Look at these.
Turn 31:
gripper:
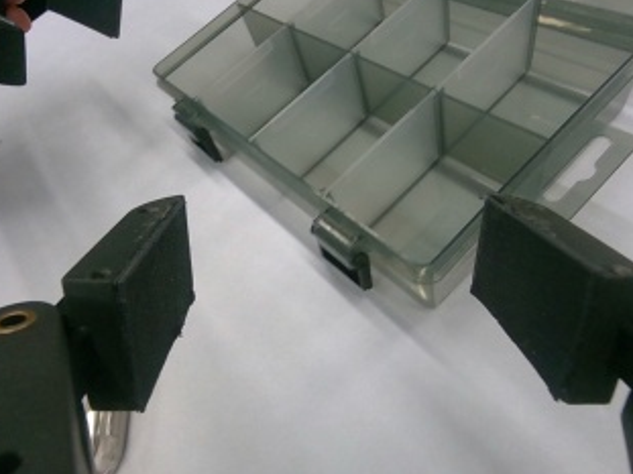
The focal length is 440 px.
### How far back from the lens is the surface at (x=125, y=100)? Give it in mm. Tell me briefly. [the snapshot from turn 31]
The depth is 310 mm.

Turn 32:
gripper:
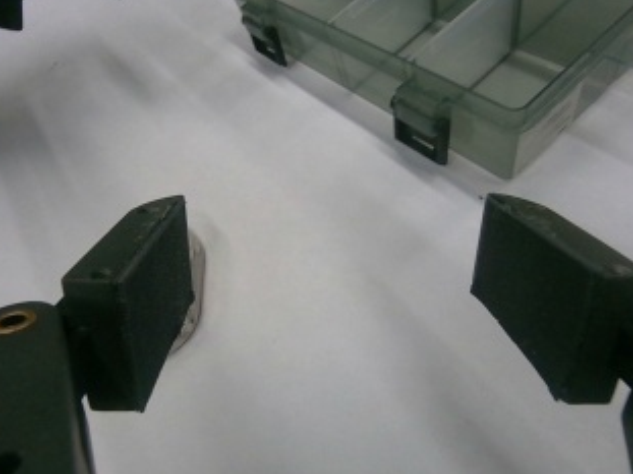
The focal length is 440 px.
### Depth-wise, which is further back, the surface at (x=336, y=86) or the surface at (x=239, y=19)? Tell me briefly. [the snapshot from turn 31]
The surface at (x=239, y=19) sits farther back.

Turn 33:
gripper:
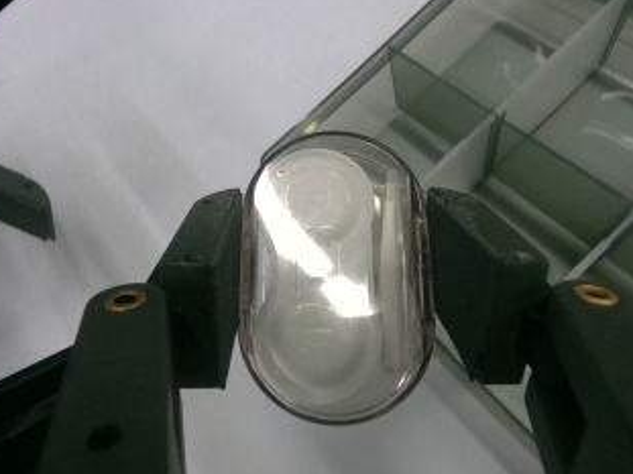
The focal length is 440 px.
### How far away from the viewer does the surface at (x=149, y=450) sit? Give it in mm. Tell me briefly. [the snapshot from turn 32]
Around 164 mm.

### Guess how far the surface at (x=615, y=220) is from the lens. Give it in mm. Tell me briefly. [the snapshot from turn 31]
Depth: 174 mm.

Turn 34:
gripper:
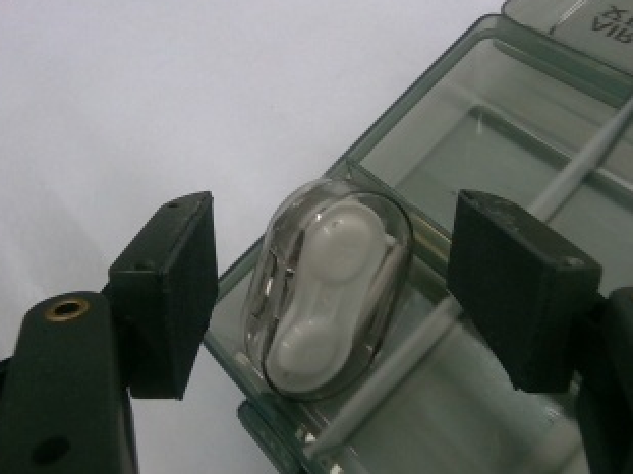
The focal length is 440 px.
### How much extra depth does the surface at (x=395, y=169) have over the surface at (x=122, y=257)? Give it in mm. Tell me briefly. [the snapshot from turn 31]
Roughly 113 mm.

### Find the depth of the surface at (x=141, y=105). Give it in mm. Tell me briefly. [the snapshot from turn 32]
Depth: 279 mm.

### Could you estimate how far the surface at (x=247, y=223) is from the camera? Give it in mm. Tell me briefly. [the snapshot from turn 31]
It's 222 mm away.

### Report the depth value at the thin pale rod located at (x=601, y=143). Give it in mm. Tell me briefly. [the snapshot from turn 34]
That's 141 mm.

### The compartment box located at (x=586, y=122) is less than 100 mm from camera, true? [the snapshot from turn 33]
no

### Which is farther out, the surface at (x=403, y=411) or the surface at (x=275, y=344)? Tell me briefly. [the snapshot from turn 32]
The surface at (x=275, y=344) is the more distant one.

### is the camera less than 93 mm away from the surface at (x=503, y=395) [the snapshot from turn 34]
no

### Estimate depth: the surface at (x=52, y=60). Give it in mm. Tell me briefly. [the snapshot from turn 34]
Looks like 245 mm.

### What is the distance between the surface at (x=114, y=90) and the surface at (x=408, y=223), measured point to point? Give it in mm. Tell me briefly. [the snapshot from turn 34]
About 178 mm.

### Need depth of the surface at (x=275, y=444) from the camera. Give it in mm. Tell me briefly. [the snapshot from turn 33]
Around 162 mm.

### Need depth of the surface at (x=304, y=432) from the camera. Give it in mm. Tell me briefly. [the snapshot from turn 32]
I'd estimate 152 mm.

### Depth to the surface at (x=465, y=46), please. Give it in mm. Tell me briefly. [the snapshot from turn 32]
Depth: 185 mm.

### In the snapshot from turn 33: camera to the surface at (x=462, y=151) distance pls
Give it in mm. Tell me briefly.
141 mm.

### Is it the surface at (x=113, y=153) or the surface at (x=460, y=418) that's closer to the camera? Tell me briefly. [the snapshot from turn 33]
The surface at (x=460, y=418) is closer to the camera.

